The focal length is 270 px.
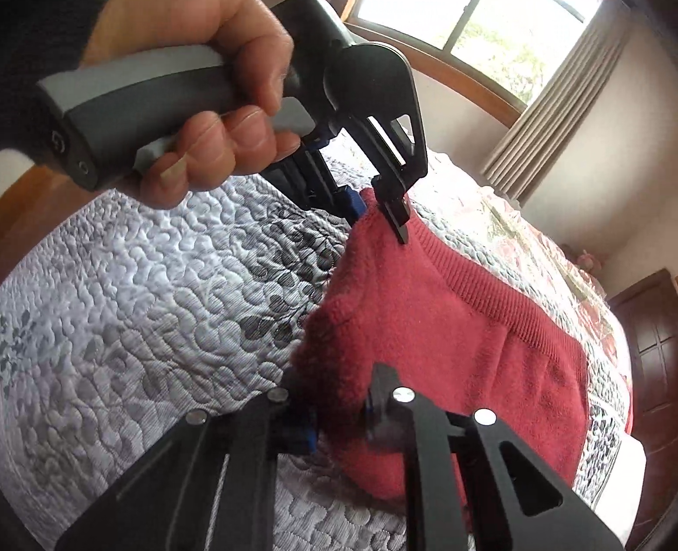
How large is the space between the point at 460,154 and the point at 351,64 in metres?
1.685

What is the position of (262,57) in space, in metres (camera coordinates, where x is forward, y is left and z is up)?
(0.065, 0.026, 0.074)

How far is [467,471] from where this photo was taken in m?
0.061

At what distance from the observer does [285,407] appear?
0.274ft

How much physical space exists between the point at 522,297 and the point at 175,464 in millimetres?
396

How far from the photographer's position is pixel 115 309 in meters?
0.175

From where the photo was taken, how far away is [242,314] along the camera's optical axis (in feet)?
0.755

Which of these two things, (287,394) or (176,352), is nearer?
(287,394)

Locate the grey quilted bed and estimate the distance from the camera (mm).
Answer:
(120,320), 170 mm

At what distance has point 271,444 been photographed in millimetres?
66

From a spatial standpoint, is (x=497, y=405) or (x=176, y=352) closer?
(x=176, y=352)

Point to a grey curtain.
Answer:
(546, 102)

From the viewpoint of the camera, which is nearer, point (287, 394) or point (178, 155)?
point (178, 155)

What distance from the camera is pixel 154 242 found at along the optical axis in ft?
0.779

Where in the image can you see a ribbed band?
(503, 295)

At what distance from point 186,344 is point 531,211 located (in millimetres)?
1892

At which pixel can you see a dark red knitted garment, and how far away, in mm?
[460, 343], 257 mm

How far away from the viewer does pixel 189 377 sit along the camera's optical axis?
0.178 m

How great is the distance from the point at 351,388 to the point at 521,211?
184.6cm

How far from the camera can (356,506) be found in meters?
0.163

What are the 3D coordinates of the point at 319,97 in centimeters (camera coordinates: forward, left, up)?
(11.1, 1.0, 8.9)
